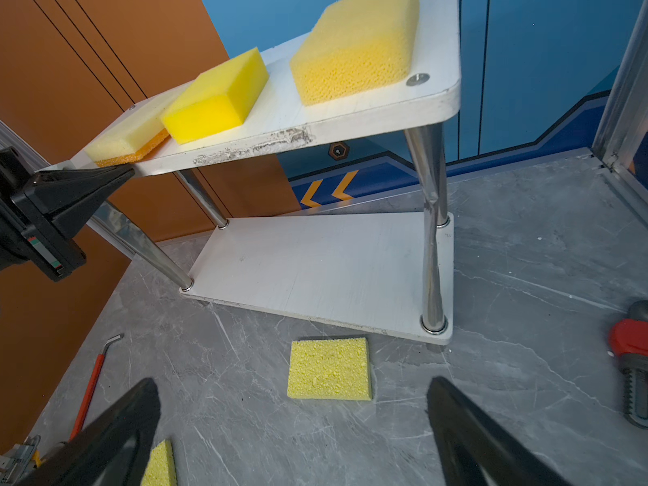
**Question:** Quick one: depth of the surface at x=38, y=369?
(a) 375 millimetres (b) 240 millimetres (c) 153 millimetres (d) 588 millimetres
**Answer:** (d)

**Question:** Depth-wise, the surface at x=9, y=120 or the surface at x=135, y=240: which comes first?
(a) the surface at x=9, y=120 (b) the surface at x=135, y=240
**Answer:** (b)

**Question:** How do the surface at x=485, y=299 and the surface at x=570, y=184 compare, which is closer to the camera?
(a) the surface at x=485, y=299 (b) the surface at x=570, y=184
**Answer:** (a)

